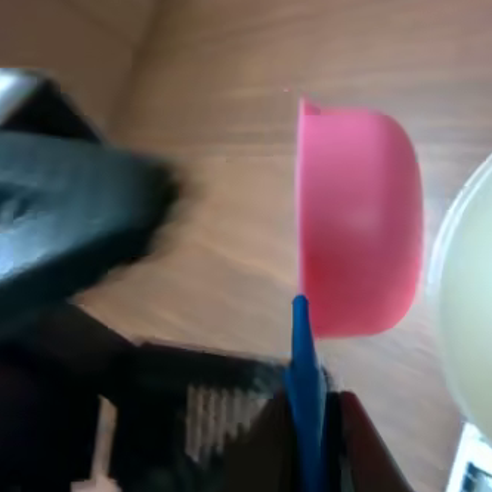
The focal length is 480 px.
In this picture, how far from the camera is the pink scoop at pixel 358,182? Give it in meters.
0.115 m
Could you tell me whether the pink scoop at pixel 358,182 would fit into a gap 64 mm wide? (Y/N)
Y
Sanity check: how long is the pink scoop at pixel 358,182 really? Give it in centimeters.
5.9 cm
